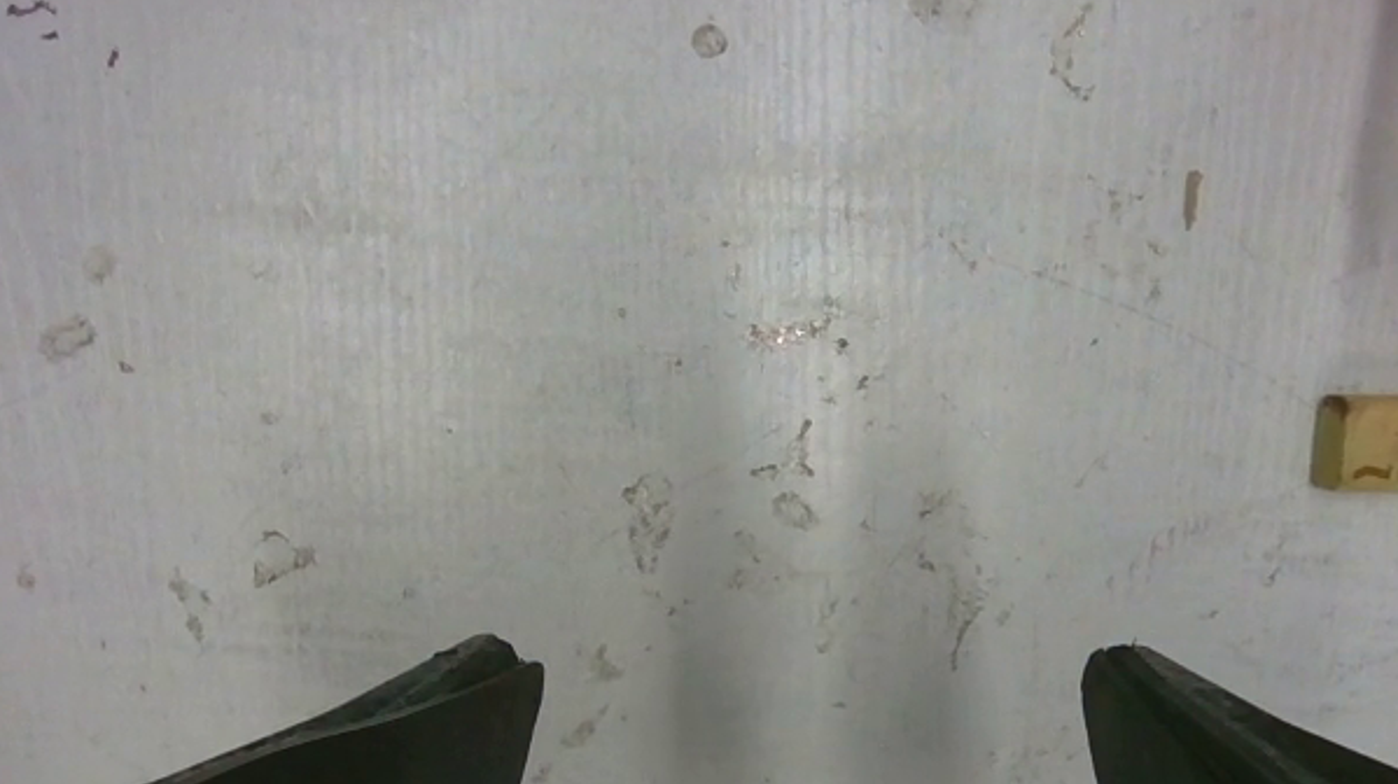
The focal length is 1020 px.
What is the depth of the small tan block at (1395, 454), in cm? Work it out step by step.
Actual size: about 2.1 cm
Edges: (1395, 397), (1395, 491)
Apparent size = 491 - 397 = 94 px
Depth = focal length * actual size / apparent size = 1020 * 2.1 / 94 = 22.8 cm
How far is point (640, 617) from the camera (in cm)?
22.9
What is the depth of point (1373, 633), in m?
0.248
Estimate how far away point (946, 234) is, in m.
0.221
